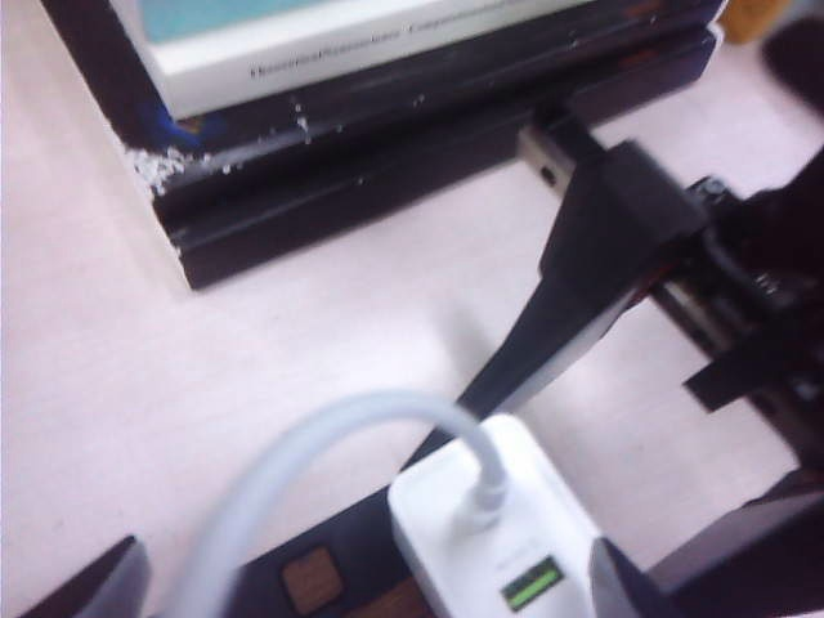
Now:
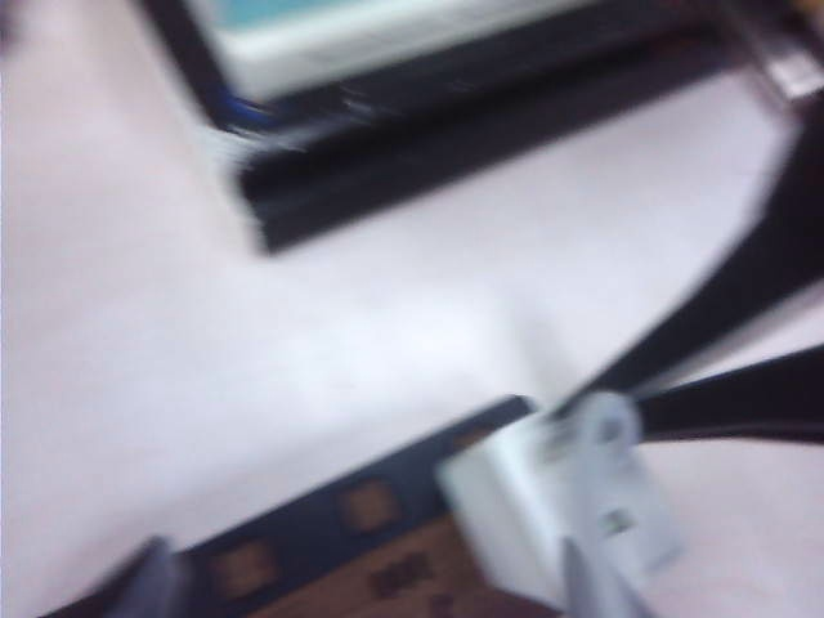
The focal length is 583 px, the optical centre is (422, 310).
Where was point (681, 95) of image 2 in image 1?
[638, 104]
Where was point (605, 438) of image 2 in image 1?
moved
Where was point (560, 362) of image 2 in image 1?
hidden
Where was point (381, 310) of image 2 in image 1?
[327, 345]
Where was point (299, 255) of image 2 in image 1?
[231, 286]
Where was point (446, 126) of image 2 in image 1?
[391, 140]
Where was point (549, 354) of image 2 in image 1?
hidden
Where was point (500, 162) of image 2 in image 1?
[452, 178]
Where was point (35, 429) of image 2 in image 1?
out of view
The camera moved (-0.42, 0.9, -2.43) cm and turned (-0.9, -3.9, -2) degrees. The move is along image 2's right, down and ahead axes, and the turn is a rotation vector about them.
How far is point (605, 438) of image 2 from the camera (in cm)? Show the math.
Match in image 1: it moved, so can't triangulate
Depth ≈ 12.8 cm
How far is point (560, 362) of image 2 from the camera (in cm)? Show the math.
Match in image 1: hidden, so can't triangulate
Depth ≈ 25.8 cm
